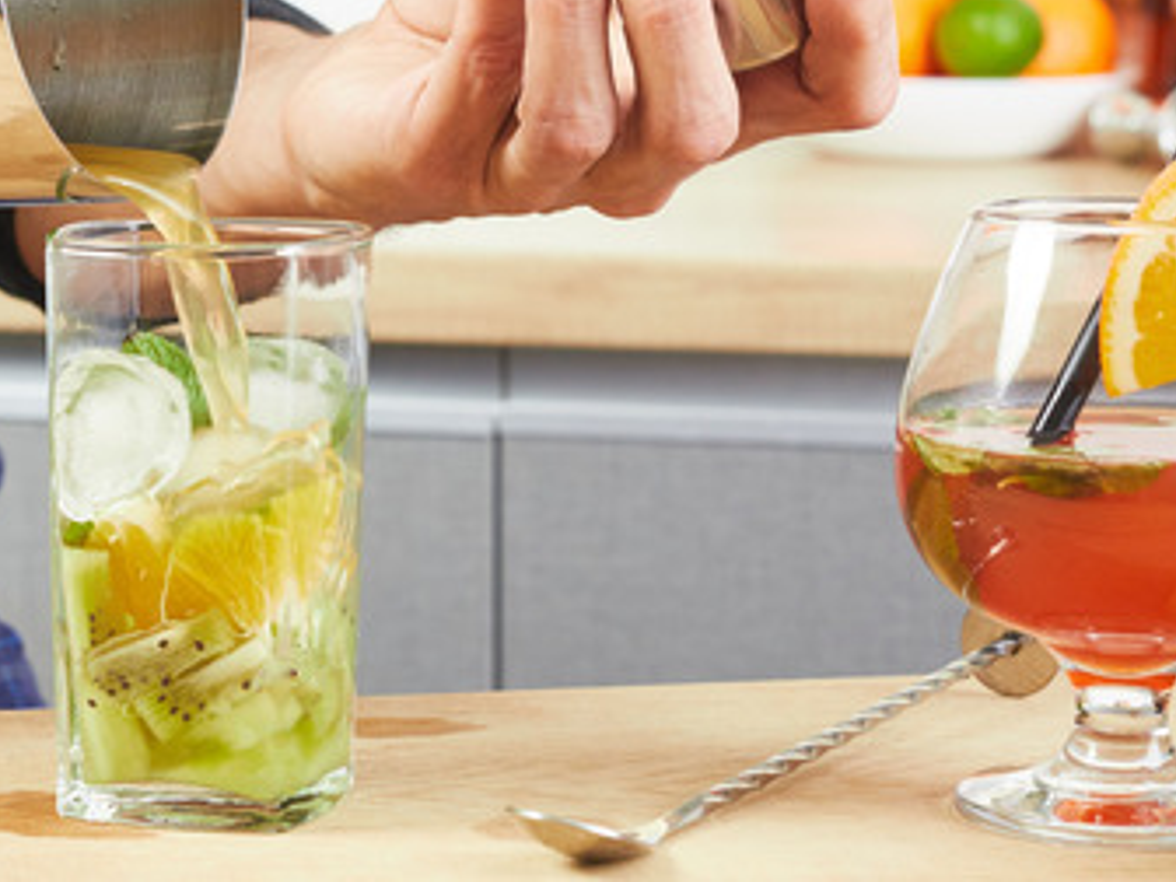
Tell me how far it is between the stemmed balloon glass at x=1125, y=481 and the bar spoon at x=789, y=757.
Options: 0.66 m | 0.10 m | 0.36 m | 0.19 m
0.10 m
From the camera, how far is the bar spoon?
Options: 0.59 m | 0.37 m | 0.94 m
0.94 m
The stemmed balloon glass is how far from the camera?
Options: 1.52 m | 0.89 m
0.89 m
